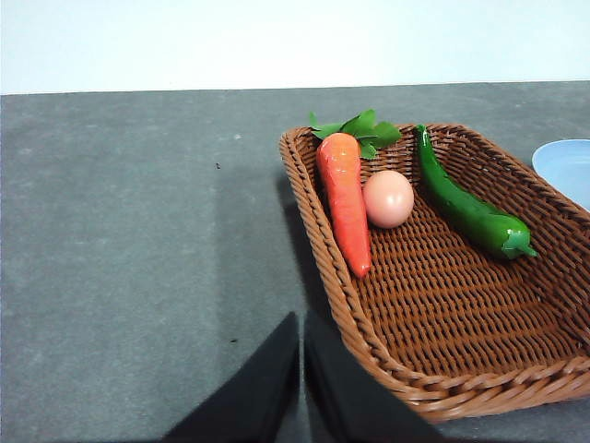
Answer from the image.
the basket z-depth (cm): 27
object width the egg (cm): 4
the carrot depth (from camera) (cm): 33
